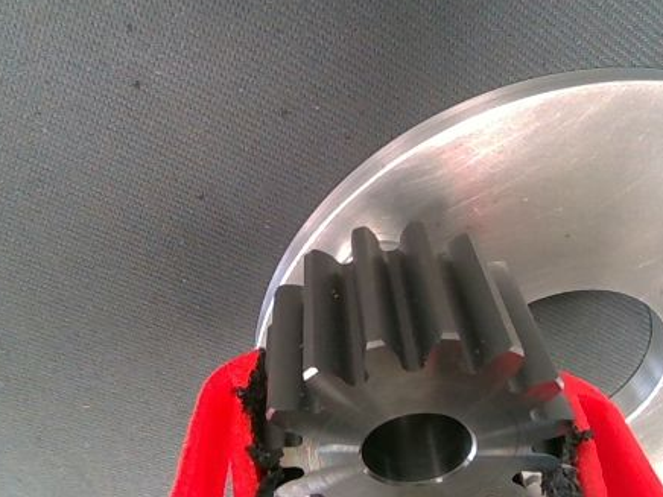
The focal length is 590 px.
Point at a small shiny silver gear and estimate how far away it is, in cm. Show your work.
Pixel: (415, 386)
Endpoints: (267, 401), (547, 358)
Apparent size = sqrt((547 - 267)^2 + (401 - 358)^2) = 283 px
True size ≈ 3.5 cm
Distance from the camera = focal length * true size / apparent size = 590 * 3.5 / 283 = 7.3 cm
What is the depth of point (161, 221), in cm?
11.0
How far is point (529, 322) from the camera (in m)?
0.079
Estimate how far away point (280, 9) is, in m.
0.092
